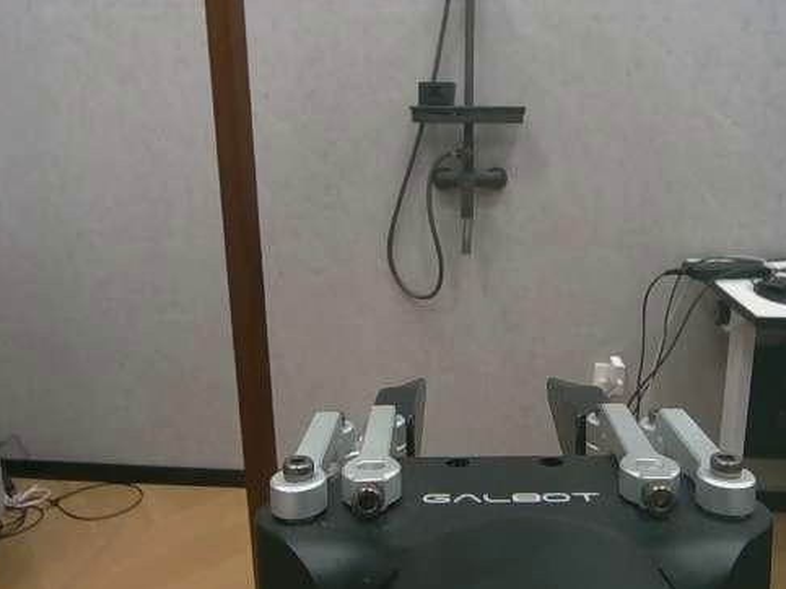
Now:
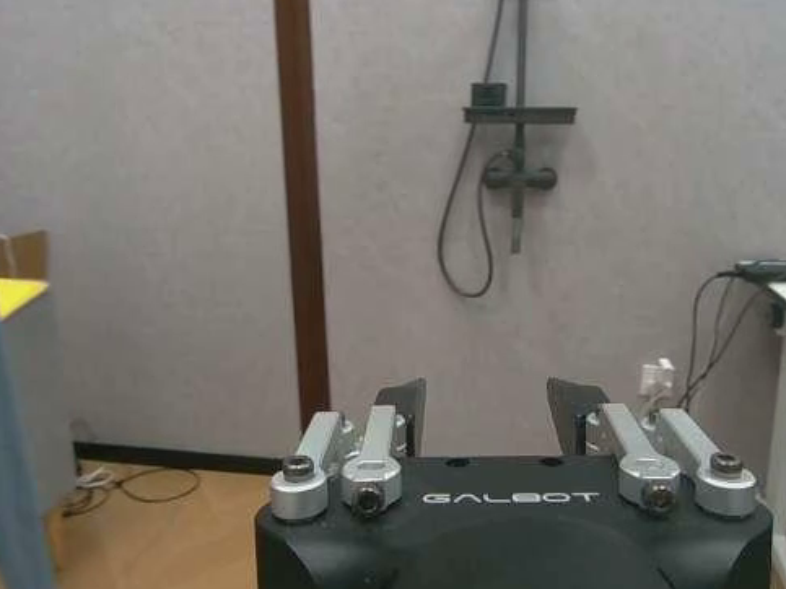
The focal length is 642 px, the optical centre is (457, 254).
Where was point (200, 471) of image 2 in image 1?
[144, 484]
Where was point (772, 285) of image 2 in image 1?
[718, 282]
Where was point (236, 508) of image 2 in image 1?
[183, 522]
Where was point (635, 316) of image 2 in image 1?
[586, 315]
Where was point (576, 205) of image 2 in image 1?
[526, 205]
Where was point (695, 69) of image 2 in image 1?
[641, 68]
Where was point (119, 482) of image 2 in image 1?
[55, 500]
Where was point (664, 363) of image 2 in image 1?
[615, 361]
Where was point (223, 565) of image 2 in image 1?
[167, 583]
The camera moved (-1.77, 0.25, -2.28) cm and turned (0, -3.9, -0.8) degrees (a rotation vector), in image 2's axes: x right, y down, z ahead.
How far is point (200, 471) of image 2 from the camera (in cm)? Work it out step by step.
Same point in image 1: (144, 484)
Lens distortion: small
Without the rotation = (144, 484) rotated by (0, 3.9, 0.8) degrees = (193, 473)
Parallax in x = 193 - 200 = -7 px, too small to triangulate
Depth by eye ~ 201.8 cm
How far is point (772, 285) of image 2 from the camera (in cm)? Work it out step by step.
Same point in image 1: (718, 282)
Lens distortion: small
Without the rotation = (718, 282) rotated by (0, 3.9, 0.8) degrees = (770, 287)
Parallax in x = 770 - 772 = -2 px, too small to triangulate
Depth by eye ~ 139.0 cm
